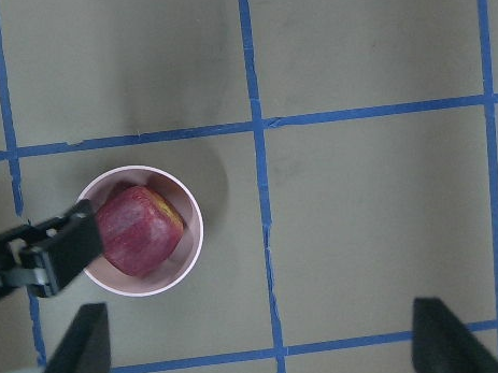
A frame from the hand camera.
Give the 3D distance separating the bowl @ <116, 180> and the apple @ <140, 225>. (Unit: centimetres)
Approximately 5.3 cm
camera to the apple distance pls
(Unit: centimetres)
Approximately 46.1 cm
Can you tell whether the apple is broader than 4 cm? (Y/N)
Y
